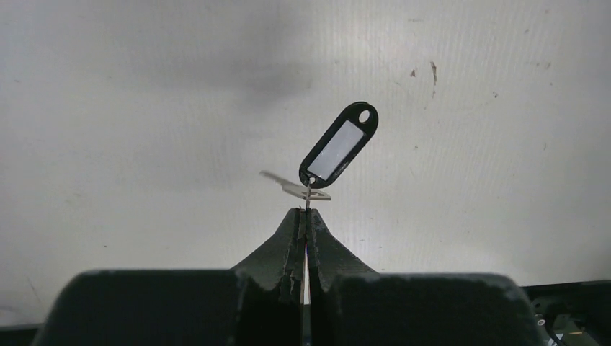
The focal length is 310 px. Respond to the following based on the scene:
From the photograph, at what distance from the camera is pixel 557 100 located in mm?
251

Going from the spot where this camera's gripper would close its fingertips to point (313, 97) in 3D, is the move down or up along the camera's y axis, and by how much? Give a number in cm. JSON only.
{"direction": "up", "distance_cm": 7.7}

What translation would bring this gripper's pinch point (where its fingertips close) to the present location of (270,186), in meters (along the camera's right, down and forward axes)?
(-0.031, -0.010, 0.109)

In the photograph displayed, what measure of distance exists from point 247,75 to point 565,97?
9.95 inches

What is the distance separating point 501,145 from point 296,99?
17.9 cm

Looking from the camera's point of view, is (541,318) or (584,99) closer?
(584,99)

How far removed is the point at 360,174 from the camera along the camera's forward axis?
26.2 cm

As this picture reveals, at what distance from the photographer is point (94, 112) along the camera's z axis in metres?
0.22

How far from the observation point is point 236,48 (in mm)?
212

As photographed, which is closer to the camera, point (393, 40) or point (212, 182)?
point (393, 40)

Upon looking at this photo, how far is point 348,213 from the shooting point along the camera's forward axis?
10.97 inches

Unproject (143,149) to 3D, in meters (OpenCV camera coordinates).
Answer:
(-0.126, -0.020, 0.234)

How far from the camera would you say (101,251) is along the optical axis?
10.57 inches

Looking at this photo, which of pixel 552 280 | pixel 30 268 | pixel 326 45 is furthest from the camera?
pixel 552 280

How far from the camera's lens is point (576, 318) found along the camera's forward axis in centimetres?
35.4

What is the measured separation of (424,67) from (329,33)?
7.5cm

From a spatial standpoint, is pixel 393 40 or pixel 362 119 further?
pixel 393 40

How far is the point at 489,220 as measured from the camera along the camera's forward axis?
29.9 cm

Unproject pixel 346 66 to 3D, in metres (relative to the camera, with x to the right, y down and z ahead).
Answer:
(0.027, -0.079, 0.224)

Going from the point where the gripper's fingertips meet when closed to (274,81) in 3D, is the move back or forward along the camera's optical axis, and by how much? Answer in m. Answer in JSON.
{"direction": "forward", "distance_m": 0.074}

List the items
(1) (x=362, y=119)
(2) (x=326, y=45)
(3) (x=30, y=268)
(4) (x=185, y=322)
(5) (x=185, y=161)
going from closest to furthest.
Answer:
(4) (x=185, y=322) < (1) (x=362, y=119) < (2) (x=326, y=45) < (5) (x=185, y=161) < (3) (x=30, y=268)

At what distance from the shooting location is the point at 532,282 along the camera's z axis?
0.34 m

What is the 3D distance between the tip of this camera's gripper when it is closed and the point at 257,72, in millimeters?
121

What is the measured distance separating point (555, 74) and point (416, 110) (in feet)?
0.37

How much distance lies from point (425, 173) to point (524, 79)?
103 mm

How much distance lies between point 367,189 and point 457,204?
0.291ft

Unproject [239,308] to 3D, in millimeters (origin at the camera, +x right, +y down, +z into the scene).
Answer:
(-7, 14, 32)
